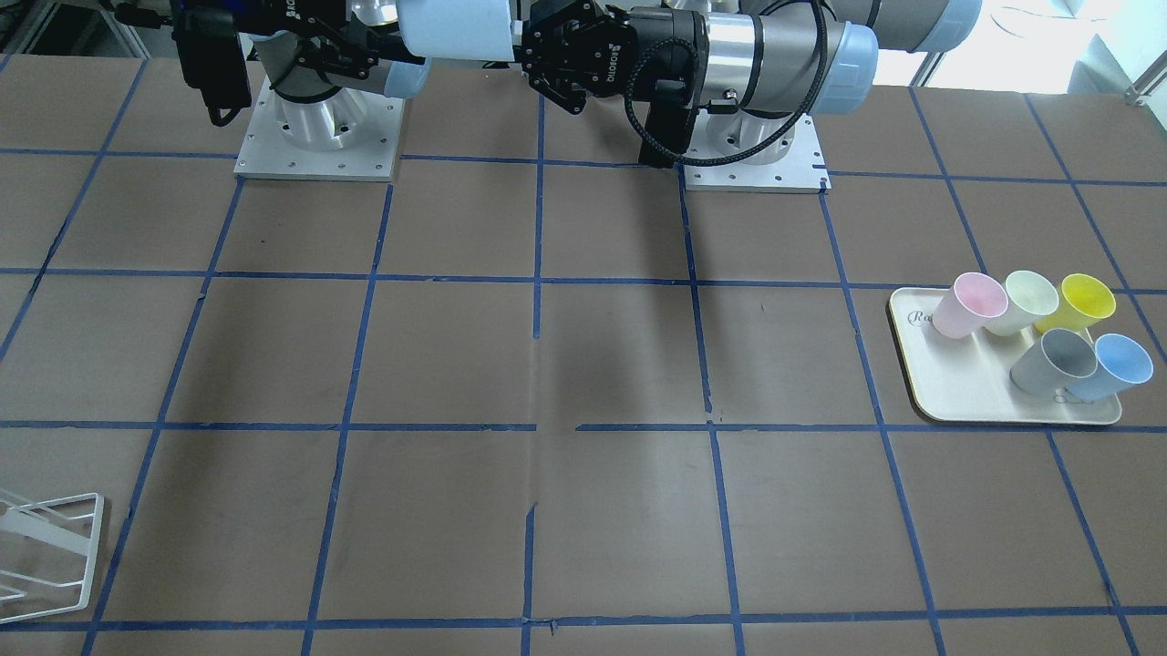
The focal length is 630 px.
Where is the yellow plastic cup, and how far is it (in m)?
(1081, 301), 0.931 m
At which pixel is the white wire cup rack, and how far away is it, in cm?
(46, 550), 73.3 cm
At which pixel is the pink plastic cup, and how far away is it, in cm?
(973, 298), 93.6 cm
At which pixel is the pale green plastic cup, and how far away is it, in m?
(1030, 294), 0.932 m
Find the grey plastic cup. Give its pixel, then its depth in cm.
(1060, 359), 88.8 cm
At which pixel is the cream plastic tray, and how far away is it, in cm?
(970, 378), 91.4 cm
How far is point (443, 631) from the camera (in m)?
0.72
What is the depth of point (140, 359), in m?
0.87
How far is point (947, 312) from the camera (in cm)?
91.4
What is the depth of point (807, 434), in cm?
86.5
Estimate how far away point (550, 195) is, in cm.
104.8
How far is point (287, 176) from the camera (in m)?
1.04
